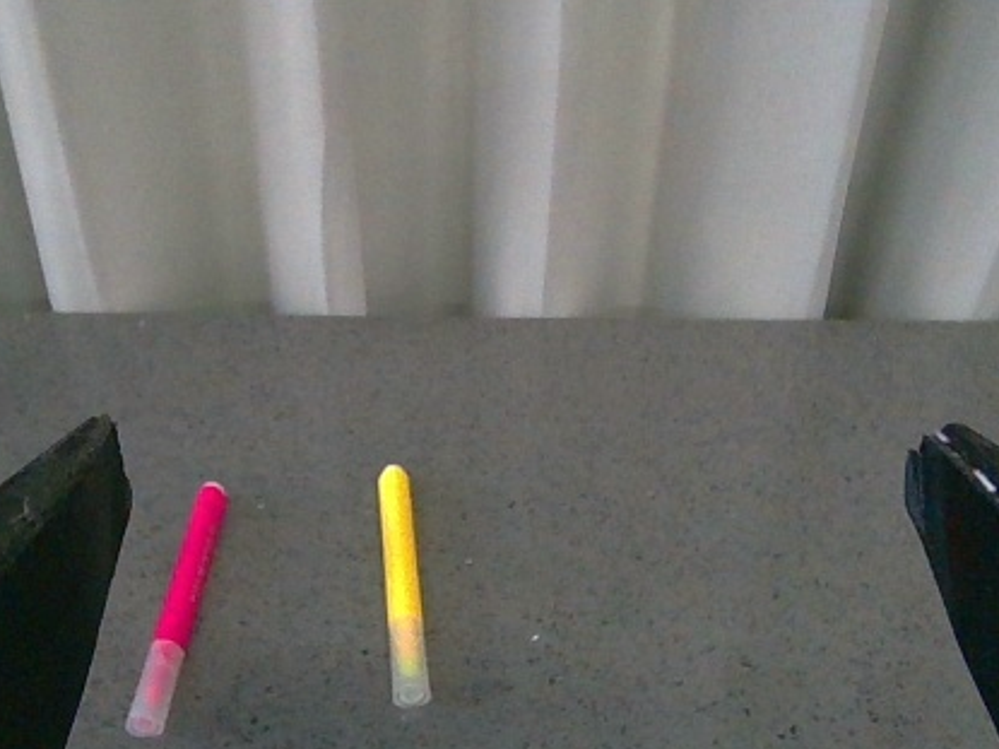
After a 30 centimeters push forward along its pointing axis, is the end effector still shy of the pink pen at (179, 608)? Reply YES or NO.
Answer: NO
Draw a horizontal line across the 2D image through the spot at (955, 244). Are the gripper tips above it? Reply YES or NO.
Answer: NO
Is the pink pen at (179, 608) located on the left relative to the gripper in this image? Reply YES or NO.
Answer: YES
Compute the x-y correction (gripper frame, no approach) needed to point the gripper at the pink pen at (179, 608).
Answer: 11.8 centimeters left; 28.8 centimeters down
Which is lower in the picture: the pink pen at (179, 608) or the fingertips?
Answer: the pink pen at (179, 608)
